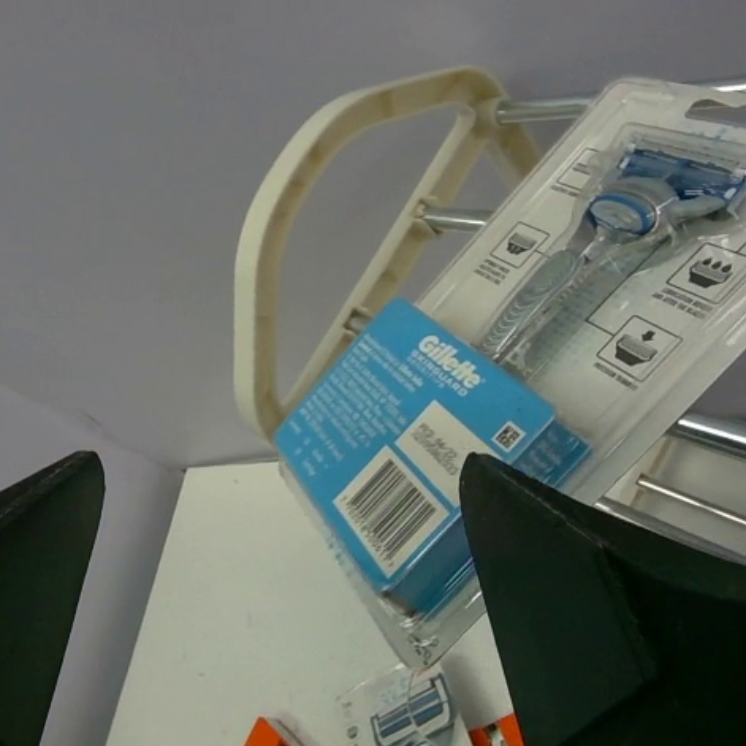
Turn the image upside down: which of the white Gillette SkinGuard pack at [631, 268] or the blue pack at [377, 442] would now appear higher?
the blue pack
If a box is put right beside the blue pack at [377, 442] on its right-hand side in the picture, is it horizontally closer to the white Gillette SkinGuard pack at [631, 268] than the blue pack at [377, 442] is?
yes
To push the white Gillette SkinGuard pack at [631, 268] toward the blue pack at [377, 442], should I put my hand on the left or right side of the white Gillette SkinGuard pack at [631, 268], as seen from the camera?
right
